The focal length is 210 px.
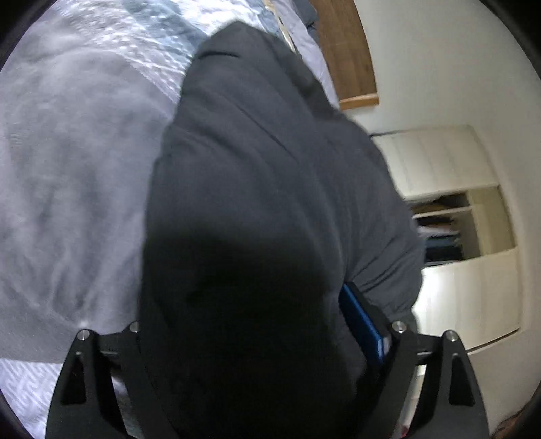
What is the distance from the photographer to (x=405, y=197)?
5.044 feet

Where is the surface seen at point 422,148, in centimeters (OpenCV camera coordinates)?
(154.8, -79.3, 155.3)

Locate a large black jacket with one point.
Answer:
(257, 189)

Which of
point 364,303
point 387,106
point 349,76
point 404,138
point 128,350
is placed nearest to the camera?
point 128,350

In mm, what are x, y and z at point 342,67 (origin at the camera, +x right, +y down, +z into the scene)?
(546, -1183, 1126)

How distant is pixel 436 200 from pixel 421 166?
1.147 ft

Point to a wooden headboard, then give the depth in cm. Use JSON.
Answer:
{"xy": [352, 57], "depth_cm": 103.1}

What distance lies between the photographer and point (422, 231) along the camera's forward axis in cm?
145.2

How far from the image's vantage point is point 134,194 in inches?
2.87

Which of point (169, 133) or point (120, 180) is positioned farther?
point (169, 133)

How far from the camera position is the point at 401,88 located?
1.205 meters

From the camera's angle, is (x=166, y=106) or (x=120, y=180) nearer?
(x=120, y=180)

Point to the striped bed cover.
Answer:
[68,176]

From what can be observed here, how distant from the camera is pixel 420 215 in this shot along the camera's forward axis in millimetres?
1495

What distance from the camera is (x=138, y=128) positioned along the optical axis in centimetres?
7.3

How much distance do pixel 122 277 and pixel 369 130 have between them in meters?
2.279

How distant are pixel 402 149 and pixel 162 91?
2218 mm

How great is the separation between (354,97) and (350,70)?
28.1 centimetres

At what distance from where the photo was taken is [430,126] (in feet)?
4.942

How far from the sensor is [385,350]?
0.194ft
